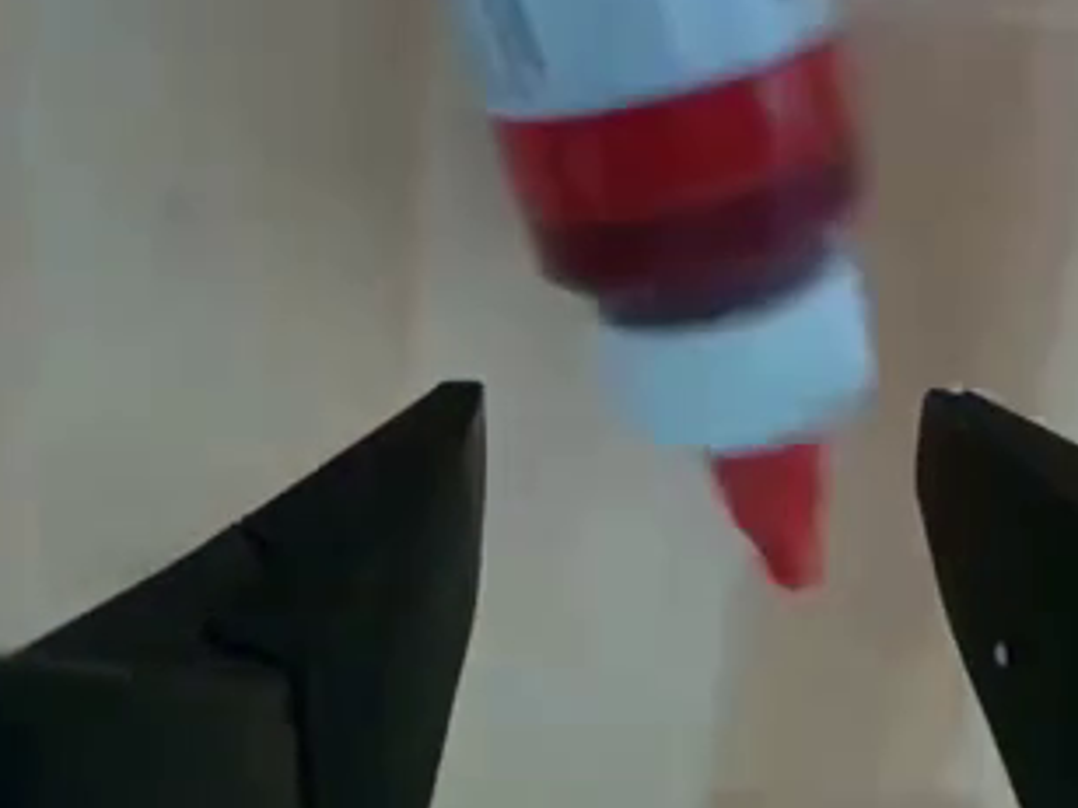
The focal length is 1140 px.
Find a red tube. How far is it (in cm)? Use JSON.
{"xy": [607, 22], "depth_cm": 9.5}
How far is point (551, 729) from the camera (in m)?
0.155
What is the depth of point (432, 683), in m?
0.085
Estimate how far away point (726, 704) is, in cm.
15.7
